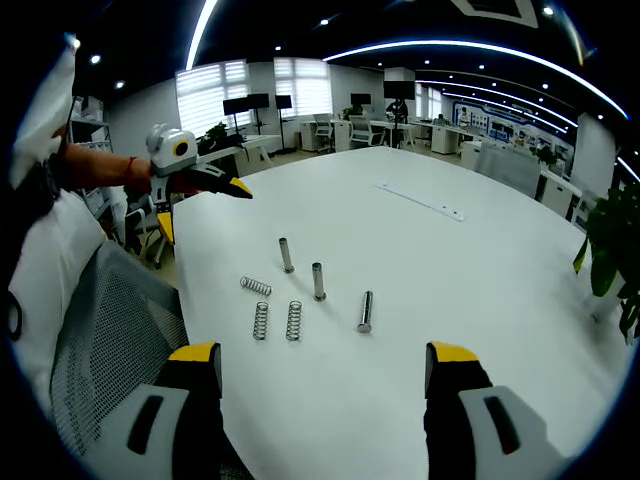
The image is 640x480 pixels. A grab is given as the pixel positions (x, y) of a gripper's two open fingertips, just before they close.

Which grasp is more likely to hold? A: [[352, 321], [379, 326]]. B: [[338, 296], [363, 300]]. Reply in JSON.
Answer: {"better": "A", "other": "finger_hits_object"}

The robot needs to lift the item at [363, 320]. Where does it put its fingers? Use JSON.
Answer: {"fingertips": [[352, 309], [379, 313]]}

